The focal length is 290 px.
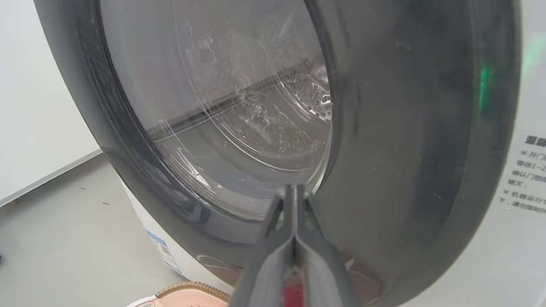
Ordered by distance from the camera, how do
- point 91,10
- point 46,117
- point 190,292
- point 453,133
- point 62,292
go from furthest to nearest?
1. point 46,117
2. point 62,292
3. point 190,292
4. point 91,10
5. point 453,133

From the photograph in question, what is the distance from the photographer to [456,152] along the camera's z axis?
5.54 inches

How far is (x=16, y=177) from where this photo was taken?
3.123 feet

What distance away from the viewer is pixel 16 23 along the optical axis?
884 millimetres

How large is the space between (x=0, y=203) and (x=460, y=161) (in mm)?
1275

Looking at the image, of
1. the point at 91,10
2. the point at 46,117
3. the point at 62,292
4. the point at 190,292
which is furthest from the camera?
the point at 46,117

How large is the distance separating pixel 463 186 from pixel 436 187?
0.042 feet

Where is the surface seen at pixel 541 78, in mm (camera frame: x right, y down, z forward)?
(128, -36, 134)

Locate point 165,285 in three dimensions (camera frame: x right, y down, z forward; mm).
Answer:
(-237, 288, 602)

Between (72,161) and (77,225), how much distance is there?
1.099ft

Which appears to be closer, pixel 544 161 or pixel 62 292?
pixel 544 161

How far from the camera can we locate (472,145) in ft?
0.45

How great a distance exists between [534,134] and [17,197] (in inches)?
51.49

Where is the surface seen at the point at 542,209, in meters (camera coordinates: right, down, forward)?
(0.157, 0.032, 0.156)

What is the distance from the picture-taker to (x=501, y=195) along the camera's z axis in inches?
6.48

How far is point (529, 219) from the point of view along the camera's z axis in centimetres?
16.1

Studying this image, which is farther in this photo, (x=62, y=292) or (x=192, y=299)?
(x=62, y=292)

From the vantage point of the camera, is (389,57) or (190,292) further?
(190,292)

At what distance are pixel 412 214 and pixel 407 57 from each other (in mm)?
89

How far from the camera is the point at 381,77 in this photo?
15.0cm

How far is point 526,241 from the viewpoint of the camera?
0.552 feet

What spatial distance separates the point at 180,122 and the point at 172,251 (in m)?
0.28

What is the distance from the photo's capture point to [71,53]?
352 millimetres
